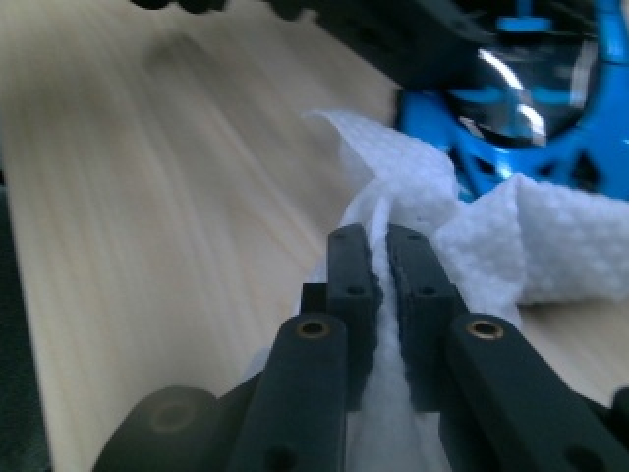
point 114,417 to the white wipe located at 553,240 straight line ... 11.6 cm
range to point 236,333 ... 12.1 cm
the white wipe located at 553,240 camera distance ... 8.0 cm
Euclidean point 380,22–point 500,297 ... 6.7 cm
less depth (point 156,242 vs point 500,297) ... Point 500,297
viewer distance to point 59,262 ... 14.8 cm
